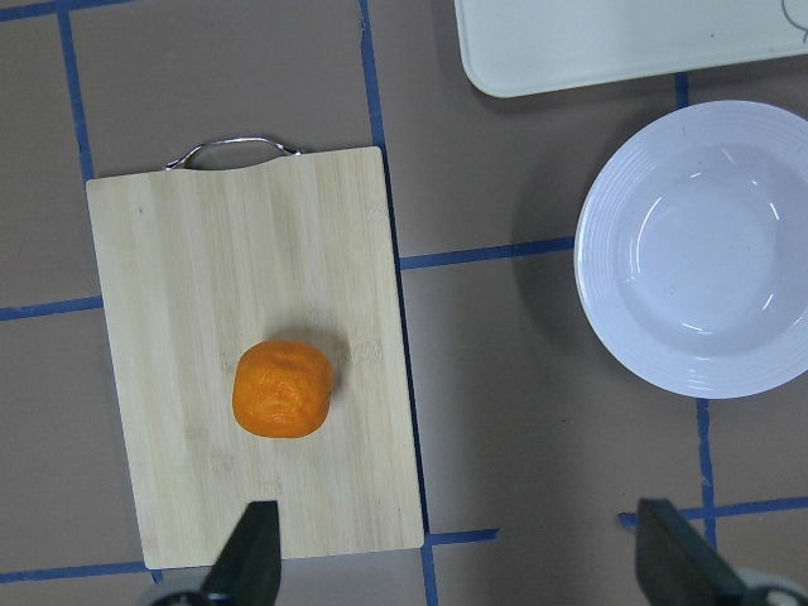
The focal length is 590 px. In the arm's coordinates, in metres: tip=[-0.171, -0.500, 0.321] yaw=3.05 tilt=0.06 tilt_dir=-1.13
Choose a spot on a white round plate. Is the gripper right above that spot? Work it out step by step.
White round plate: pixel (691, 239)
Spot straight below the gripper: (438, 350)
Gap right in the picture ≈ 0.202 m
Gap up in the picture ≈ 0.087 m
Picture right, in the arm's axes = (cos(yaw), sin(yaw)) = (cos(3.05), sin(3.05)) = (-0.996, 0.091)
Picture up, in the arm's axes = (-sin(yaw), cos(yaw)) = (-0.091, -0.996)
Move = gap right · picture right + gap up · picture up = 0.202 · (-0.996, 0.091) + 0.087 · (-0.091, -0.996) = (-0.209, -0.068) m
New position = tip + move = (-0.171, -0.500) + (-0.209, -0.068) = (-0.380, -0.568) m
Length of the move = √((-0.209)² + (-0.068)²) = 0.220 m
Lined up (within 0.02 m)? 0.220 ≥ 0.02, so no
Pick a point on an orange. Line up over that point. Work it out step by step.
Orange: pixel (284, 378)
Spot straight below the gripper: (438, 350)
Gap right in the picture ≈ -0.110 m
Gap up in the picture ≈ -0.007 m
Picture right, in the arm's axes = (cos(yaw), sin(yaw)) = (cos(3.05), sin(3.05)) = (-0.996, 0.091)
Picture up, in the arm's axes = (-sin(yaw), cos(yaw)) = (-0.091, -0.996)
Move = gap right · picture right + gap up · picture up = -0.110 · (-0.996, 0.091) + (-0.007) · (-0.091, -0.996) = (0.110, -0.003) m
New position = tip + move = (-0.171, -0.500) + (0.110, -0.003) = (-0.061, -0.503) m
Length of the move = √(0.110² + (-0.003)²) = 0.110 m
Lined up before moving (within 0.02 m)? 0.110 ≥ 0.02, so no
